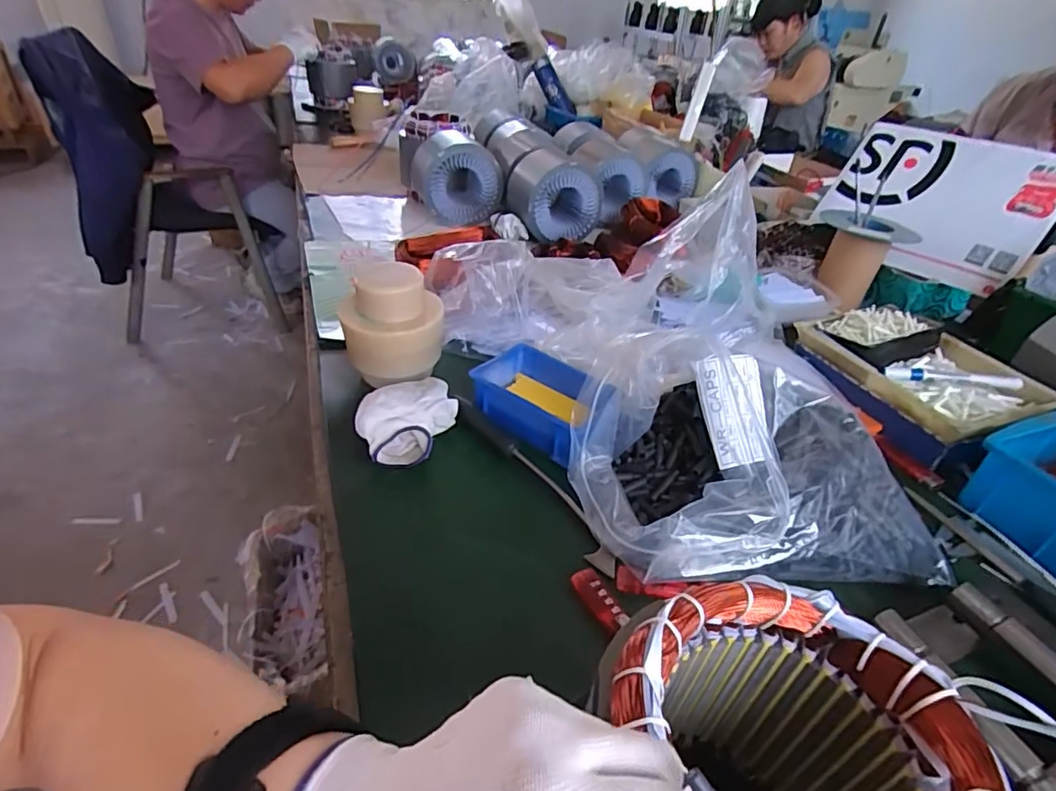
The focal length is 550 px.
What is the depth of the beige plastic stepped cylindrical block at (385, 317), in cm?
63.2
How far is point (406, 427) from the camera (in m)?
0.545
